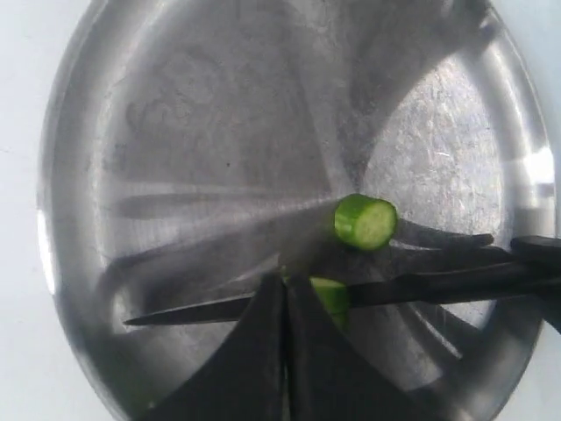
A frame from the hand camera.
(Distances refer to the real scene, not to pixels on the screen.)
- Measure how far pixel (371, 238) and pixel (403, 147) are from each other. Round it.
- Roughly 6cm
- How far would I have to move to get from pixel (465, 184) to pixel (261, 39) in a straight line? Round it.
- Roughly 12cm
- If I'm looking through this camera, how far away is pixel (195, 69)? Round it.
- Roughly 17cm
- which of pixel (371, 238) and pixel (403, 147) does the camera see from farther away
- Pixel (403, 147)
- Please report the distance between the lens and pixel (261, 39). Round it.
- Roughly 18cm
